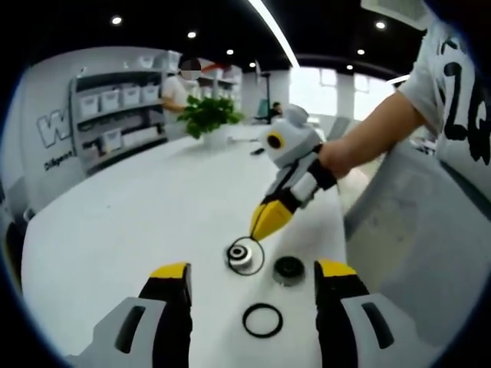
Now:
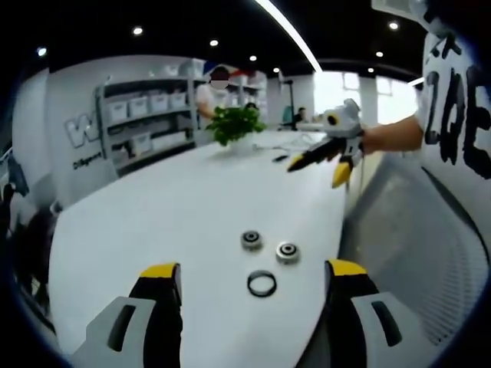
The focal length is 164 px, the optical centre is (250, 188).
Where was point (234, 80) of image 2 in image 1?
[209, 73]
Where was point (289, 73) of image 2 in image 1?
[266, 68]
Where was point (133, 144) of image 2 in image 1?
[103, 141]
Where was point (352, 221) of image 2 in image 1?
[353, 224]
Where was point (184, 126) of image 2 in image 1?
[156, 122]
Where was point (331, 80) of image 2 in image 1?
[308, 76]
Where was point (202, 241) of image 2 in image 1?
[174, 259]
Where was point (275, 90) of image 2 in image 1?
[250, 84]
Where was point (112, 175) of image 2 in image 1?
[82, 175]
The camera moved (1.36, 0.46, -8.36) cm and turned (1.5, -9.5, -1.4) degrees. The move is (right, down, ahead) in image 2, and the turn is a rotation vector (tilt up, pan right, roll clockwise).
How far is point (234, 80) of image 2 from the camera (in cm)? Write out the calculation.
In image 1: (209, 73)
Lens distortion: too large to triangulate
Depth: about 317.2 cm
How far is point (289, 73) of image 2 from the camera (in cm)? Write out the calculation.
In image 1: (266, 68)
Lens distortion: too large to triangulate
Depth: about 441.2 cm
